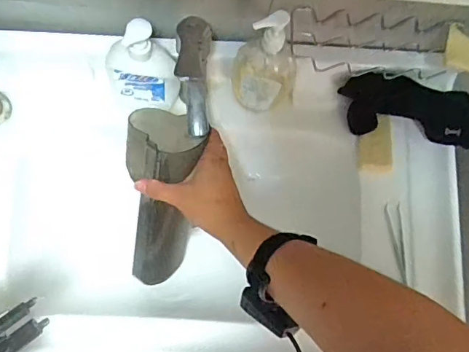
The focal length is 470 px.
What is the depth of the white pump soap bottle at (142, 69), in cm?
68.2
